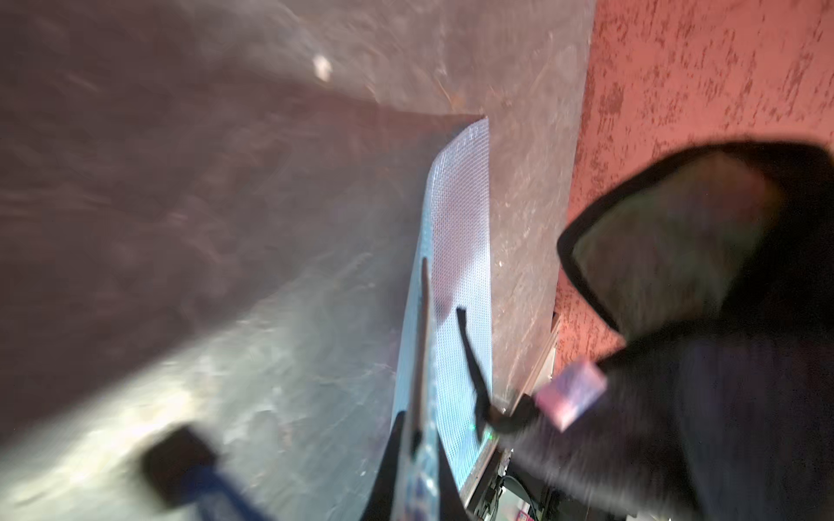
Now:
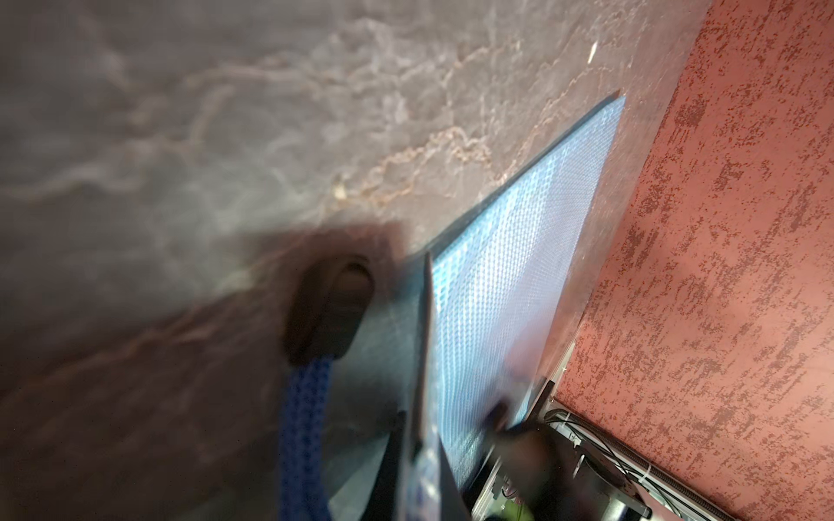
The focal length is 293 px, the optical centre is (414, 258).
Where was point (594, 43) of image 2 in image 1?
[318, 58]
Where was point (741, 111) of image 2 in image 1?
[655, 91]
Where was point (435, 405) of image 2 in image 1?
moved
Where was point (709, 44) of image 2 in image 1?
[611, 35]
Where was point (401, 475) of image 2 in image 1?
on the gripper
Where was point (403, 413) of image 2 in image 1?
on the gripper
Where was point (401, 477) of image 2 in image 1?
on the gripper
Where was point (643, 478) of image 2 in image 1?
hidden
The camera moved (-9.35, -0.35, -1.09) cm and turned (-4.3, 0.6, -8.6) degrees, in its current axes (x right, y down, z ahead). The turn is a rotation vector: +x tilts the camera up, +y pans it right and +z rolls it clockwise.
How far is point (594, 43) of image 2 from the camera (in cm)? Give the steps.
Match in image 1: (318, 58)
Lens distortion: small, but non-square pixels can throw off triangulation
Depth ≈ 11.1 cm
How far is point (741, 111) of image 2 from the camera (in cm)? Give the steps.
Match in image 1: (655, 91)
Lens distortion: small, but non-square pixels can throw off triangulation
Depth ≈ 41.4 cm
